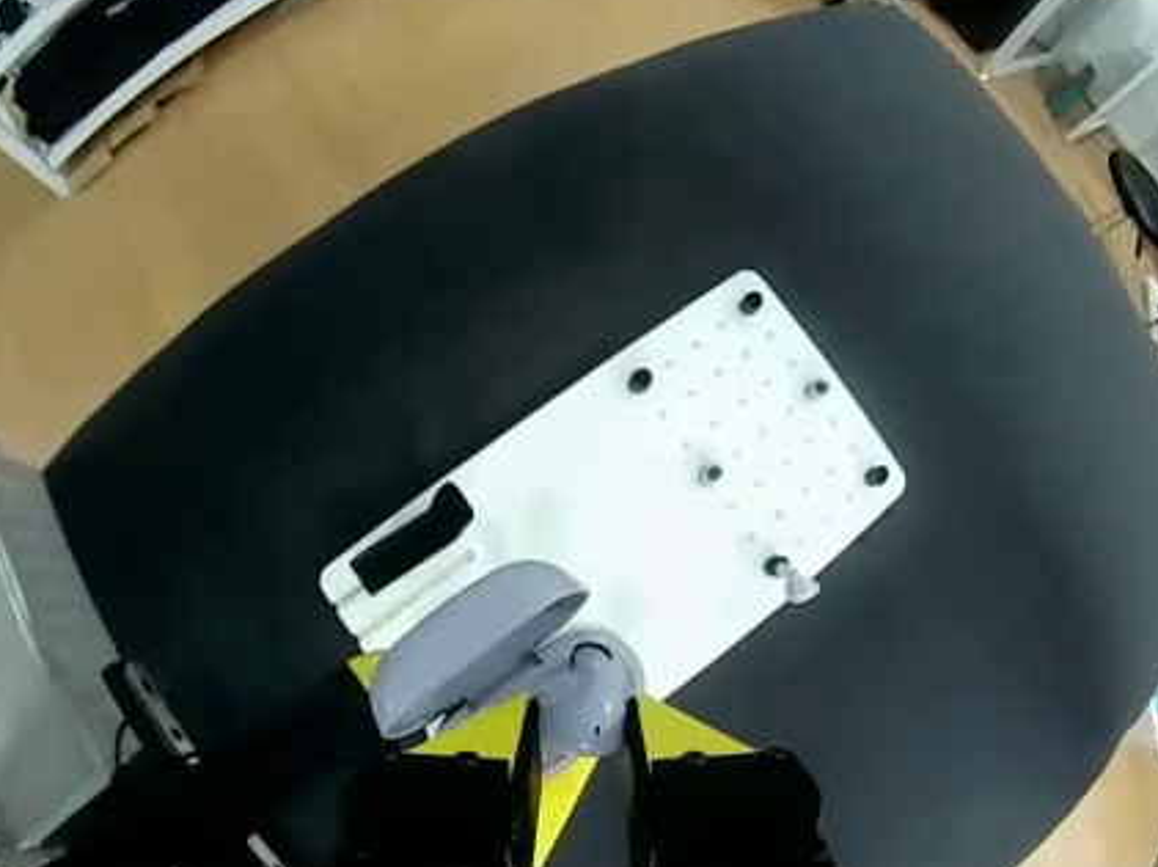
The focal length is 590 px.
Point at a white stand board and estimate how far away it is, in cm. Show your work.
Location: (598, 488)
Edges: (531, 418), (708, 664)
Size in pixels = sqrt((708 - 531)^2 + (664 - 418)^2) = 303 px
True size ≈ 15.7 cm
Depth = focal length * true size / size in pixels = 590 * 15.7 / 303 = 30.6 cm
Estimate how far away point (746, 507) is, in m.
0.301
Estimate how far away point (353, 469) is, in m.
0.293
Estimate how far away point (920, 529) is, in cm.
31.6
